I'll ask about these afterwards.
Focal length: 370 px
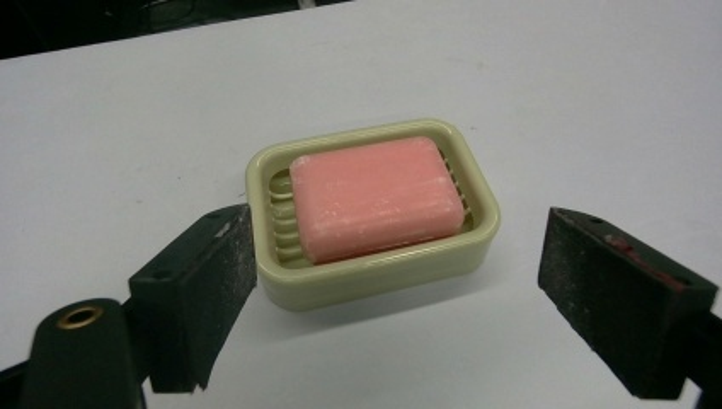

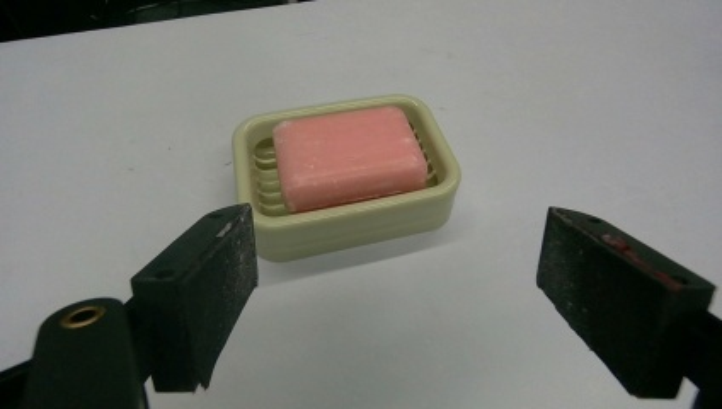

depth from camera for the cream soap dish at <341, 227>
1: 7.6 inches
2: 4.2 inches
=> 1
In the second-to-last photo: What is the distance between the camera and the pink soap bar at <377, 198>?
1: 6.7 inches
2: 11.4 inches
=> 1
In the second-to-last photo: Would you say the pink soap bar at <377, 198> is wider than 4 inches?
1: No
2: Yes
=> 1
